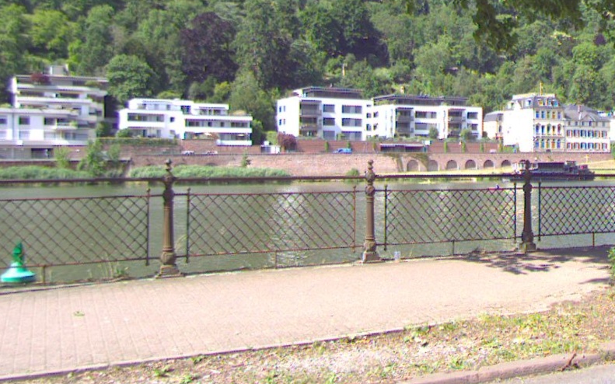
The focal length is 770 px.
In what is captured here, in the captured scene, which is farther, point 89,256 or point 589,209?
point 589,209

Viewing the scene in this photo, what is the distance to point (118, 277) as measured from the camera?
30.3 ft

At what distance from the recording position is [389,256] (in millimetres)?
10198

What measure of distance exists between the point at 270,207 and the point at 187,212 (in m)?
0.98

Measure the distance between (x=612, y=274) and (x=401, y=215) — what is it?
11.7 feet

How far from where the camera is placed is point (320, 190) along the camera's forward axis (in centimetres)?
996

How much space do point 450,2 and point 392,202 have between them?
266 centimetres

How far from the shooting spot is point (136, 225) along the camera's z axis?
9.26 meters

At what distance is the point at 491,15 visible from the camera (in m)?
10.1

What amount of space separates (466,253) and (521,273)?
1.58 metres

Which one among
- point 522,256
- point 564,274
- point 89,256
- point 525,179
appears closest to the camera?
point 564,274

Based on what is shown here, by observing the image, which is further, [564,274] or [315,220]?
[315,220]

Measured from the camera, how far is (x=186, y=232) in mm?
9513

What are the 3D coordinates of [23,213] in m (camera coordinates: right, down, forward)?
(-2.85, 0.19, 8.81)

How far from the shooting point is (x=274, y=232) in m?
9.88

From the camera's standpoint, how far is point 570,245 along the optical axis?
1098 cm

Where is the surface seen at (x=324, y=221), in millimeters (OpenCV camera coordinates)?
(241, 357, 10090)

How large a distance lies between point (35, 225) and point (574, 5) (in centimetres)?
1275

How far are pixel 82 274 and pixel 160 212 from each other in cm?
105

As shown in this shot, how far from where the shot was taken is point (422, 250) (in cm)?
1069

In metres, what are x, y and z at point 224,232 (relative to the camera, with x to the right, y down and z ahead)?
(-0.95, 0.46, 9.66)

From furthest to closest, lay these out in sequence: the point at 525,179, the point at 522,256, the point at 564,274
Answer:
the point at 525,179, the point at 522,256, the point at 564,274
